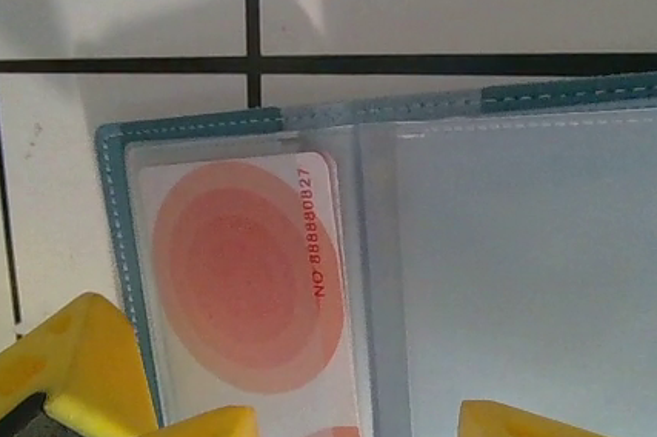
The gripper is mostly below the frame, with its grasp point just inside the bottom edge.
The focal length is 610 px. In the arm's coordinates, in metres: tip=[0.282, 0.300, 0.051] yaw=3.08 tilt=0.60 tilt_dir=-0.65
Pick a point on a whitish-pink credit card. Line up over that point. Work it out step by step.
Whitish-pink credit card: pixel (251, 282)
Going straight down, the gripper lands at: (441, 356)
Error right in the picture ≈ -0.043 m
Error up in the picture ≈ 0.011 m
Picture right, in the arm's axes = (cos(yaw), sin(yaw)) = (cos(3.08), sin(3.08)) = (-0.998, 0.062)
Picture up, in the arm's axes = (-sin(yaw), cos(yaw)) = (-0.062, -0.998)
Move = error right × picture right + error up × picture up = -0.043 × (-0.998, 0.062) + 0.011 × (-0.062, -0.998) = (0.042, -0.014) m
Goal = tip + move = (0.282, 0.300) + (0.042, -0.014) = (0.324, 0.286) m
Distance to move = √(0.042² + (-0.014)²) = 0.044 m
Lined up to begin with (within 0.02 m)? 0.044 ≥ 0.02, so no
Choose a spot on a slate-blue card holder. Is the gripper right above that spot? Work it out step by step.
Slate-blue card holder: pixel (466, 282)
Going straight down, the gripper lands at: (441, 356)
Error right in the picture ≈ 0.005 m
Error up in the picture ≈ 0.015 m
Picture right, in the arm's axes = (cos(yaw), sin(yaw)) = (cos(3.08), sin(3.08)) = (-0.998, 0.062)
Picture up, in the arm's axes = (-sin(yaw), cos(yaw)) = (-0.062, -0.998)
Move = error right × picture right + error up × picture up = 0.005 × (-0.998, 0.062) + 0.015 × (-0.062, -0.998) = (-0.006, -0.015) m
Goal = tip + move = (0.282, 0.300) + (-0.006, -0.015) = (0.276, 0.285) m
Distance to move = √((-0.006)² + (-0.015)²) = 0.016 m
Lined up (within 0.02 m)? 0.016 < 0.02, so yes
